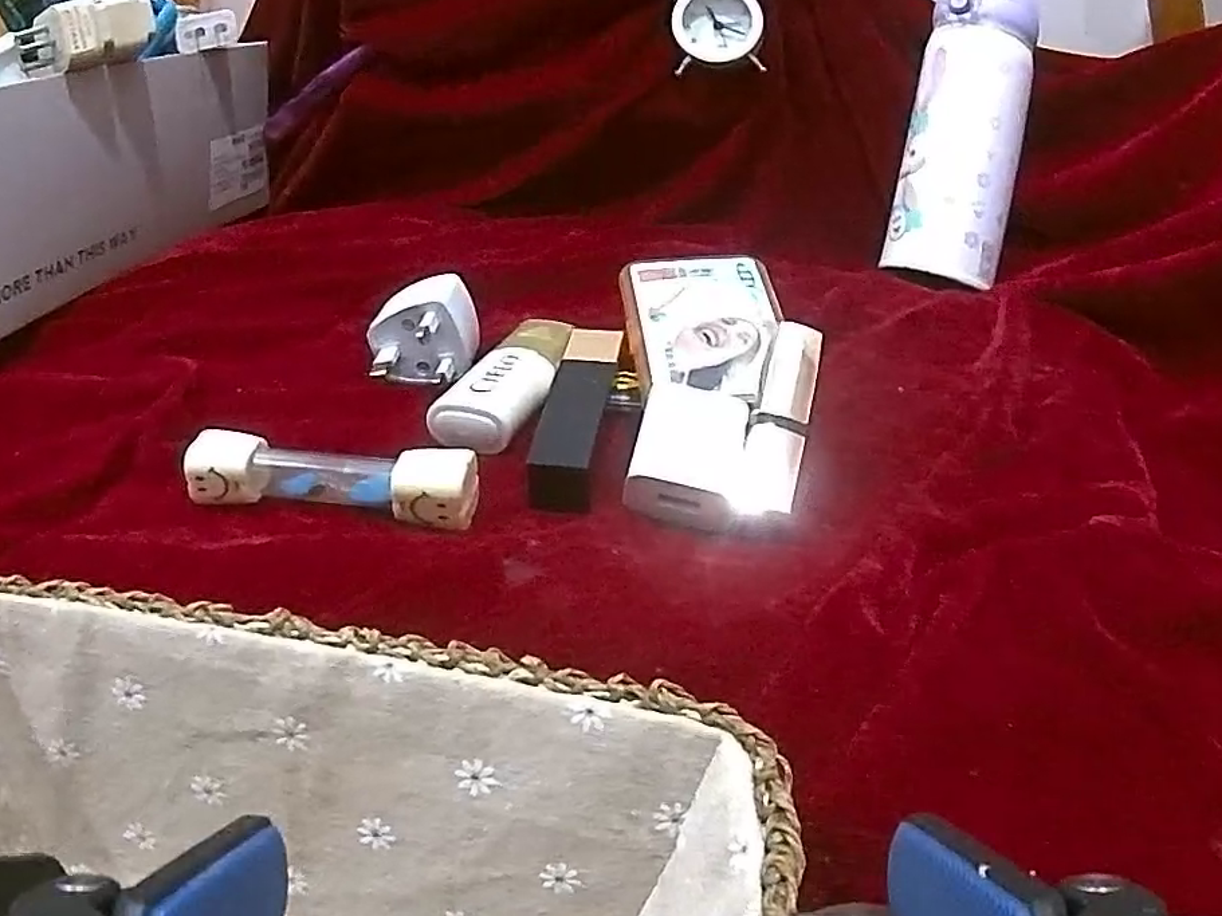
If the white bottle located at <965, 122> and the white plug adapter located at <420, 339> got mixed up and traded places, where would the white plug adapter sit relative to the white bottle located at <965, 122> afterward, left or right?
Right

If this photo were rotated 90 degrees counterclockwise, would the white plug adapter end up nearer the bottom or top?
Bottom

